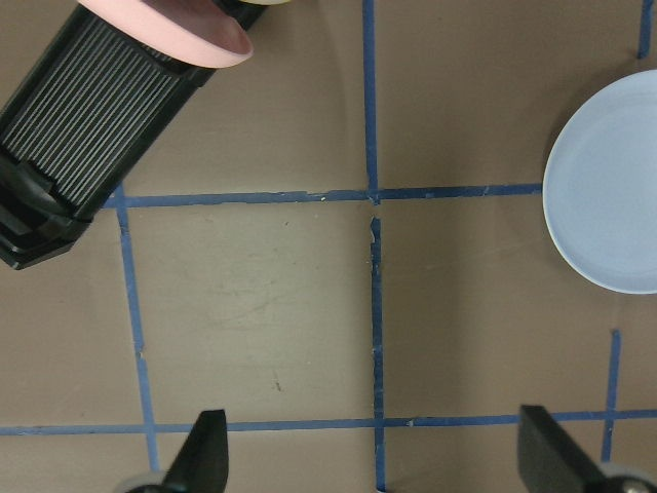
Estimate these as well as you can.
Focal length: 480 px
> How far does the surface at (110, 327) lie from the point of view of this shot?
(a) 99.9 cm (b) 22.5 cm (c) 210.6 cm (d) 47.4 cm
d
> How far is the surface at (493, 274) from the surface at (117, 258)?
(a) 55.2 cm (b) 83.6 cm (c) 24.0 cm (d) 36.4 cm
d
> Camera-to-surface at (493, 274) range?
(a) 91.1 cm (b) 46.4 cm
b
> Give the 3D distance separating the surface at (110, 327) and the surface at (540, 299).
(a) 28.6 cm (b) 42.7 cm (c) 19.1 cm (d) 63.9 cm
b
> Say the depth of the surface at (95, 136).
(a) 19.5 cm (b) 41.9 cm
b
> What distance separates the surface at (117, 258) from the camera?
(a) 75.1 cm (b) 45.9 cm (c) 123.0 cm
b
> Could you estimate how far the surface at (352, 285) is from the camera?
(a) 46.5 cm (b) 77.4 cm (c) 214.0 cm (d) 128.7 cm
a
